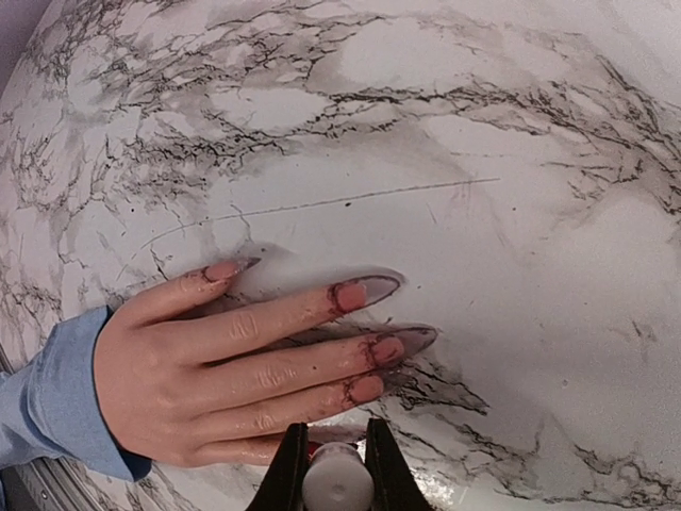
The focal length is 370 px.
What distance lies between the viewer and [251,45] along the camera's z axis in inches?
7.35

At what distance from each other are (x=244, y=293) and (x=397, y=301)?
7.0 cm

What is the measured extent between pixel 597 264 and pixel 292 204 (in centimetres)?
12.7

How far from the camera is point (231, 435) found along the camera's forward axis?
13.1 centimetres

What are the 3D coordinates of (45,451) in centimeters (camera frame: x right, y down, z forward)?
(-21.7, 15.1, 19.0)

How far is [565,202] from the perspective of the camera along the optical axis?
0.386 feet

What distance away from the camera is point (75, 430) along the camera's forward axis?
0.490 ft

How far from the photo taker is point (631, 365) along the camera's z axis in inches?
3.91

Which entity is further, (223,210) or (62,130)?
(62,130)

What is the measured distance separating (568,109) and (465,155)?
0.050 metres

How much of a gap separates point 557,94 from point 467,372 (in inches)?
4.62

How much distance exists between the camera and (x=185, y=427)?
13.1 centimetres

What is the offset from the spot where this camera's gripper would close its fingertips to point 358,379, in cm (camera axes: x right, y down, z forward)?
(0.8, -0.6, 3.5)

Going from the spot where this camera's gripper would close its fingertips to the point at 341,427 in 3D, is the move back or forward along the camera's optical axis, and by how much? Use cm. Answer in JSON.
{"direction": "forward", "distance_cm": 4.3}

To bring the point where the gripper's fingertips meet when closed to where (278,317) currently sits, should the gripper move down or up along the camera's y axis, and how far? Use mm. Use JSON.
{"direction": "up", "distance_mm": 28}

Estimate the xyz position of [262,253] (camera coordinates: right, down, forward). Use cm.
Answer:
(-3.1, 0.1, 16.2)

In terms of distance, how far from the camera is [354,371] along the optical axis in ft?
0.418

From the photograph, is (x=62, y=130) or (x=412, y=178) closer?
(x=412, y=178)

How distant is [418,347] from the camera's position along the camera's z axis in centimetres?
13.1

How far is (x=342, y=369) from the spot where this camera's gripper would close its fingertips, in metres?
0.035

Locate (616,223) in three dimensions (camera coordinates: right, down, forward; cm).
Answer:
(10.7, -1.1, 10.9)

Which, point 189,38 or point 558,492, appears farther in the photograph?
point 189,38

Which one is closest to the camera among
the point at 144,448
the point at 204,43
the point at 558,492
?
the point at 558,492

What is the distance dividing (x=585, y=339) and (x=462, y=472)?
0.068 meters

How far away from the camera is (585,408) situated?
0.104m

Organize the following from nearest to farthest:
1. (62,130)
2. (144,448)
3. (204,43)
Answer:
(144,448) < (204,43) < (62,130)

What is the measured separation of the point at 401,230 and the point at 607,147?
9.2 centimetres
